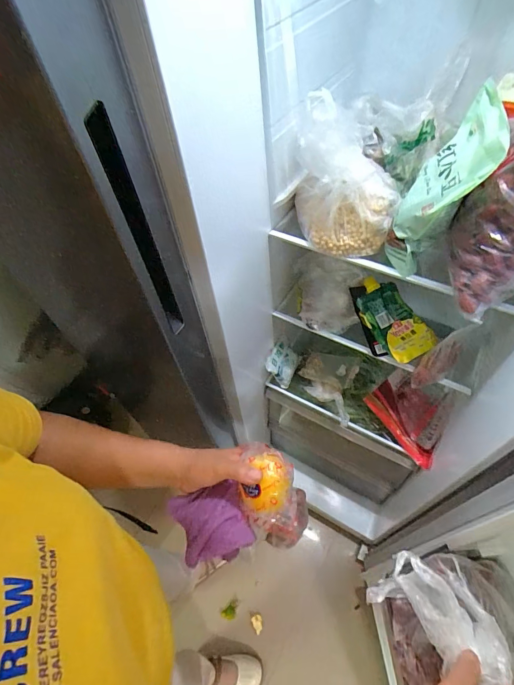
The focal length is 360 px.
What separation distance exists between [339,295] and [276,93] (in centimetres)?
35.9

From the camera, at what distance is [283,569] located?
1.168m

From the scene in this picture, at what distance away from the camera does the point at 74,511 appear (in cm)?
29.0

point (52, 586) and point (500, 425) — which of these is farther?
point (500, 425)

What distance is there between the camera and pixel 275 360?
34.59 inches

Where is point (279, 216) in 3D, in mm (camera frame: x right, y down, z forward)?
(39, -217, 622)

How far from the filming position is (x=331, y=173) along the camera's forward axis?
1.691 ft

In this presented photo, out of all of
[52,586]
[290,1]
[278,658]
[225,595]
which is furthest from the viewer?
[225,595]

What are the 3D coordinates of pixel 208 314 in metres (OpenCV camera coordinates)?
(-0.083, -0.048, 0.611)

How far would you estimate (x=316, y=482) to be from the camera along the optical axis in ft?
3.937

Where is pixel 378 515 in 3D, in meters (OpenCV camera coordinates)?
(0.378, 0.535, 1.116)

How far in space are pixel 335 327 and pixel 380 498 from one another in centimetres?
68.7

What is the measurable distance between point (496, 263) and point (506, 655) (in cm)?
42.5

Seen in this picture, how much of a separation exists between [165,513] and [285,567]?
0.428m

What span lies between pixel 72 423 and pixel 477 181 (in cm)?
54.3

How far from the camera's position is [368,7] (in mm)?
531

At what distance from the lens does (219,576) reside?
1149mm

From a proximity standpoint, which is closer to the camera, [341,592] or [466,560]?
[466,560]

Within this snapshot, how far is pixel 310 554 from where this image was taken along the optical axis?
1180 mm

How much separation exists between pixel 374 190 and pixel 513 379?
1.168ft

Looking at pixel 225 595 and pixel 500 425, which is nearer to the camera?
pixel 500 425

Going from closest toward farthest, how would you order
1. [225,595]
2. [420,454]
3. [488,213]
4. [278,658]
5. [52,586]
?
[52,586]
[488,213]
[420,454]
[278,658]
[225,595]

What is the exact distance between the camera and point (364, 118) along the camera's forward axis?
570mm
